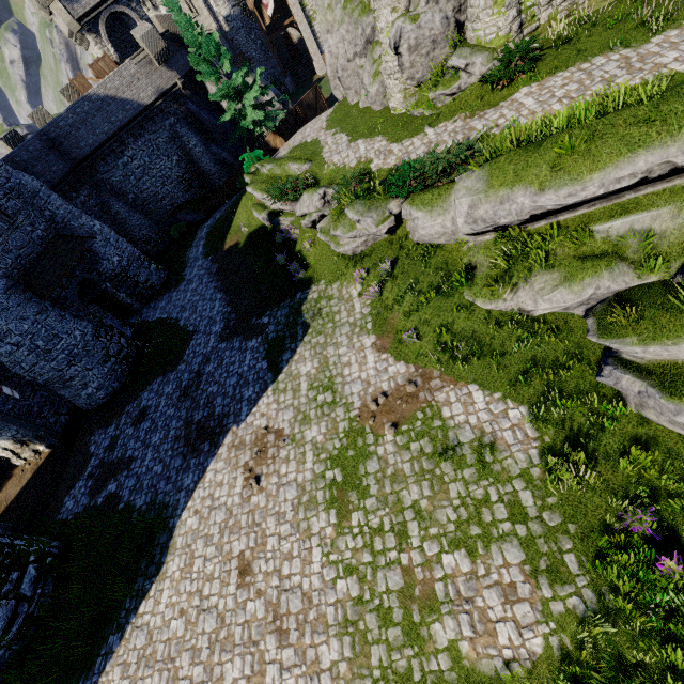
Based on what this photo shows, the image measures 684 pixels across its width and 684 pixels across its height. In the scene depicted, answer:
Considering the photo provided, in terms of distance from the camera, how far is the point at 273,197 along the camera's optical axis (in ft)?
59.5

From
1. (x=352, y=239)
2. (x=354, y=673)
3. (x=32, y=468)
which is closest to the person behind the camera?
(x=354, y=673)

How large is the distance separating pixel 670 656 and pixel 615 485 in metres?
2.73

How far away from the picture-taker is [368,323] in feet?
43.3

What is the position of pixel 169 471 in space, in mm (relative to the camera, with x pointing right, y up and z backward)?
(-7097, -5339, -14062)

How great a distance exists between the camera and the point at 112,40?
2975 centimetres

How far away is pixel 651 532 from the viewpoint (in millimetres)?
6410

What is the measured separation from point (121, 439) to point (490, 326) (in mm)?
17629

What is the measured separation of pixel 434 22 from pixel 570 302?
13.1 metres

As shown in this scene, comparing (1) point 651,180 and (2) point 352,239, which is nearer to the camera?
(1) point 651,180

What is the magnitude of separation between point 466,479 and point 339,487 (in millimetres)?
3606

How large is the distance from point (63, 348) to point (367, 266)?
16426 millimetres

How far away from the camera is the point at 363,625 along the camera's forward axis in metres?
7.90

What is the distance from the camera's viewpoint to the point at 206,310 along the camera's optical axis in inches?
797

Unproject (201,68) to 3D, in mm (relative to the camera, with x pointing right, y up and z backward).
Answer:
(-9920, 19275, -24141)

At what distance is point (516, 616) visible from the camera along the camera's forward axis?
22.4 ft

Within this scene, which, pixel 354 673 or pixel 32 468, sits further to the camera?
pixel 32 468

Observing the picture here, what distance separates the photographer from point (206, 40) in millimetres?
22781

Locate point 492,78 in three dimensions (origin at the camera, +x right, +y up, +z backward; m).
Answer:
(5.71, 10.01, -13.00)

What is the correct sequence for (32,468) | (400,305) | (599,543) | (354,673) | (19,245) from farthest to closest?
1. (32,468)
2. (19,245)
3. (400,305)
4. (354,673)
5. (599,543)

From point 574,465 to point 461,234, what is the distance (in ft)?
25.5

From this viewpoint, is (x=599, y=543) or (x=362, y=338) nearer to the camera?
(x=599, y=543)

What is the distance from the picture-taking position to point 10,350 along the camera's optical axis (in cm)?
1688
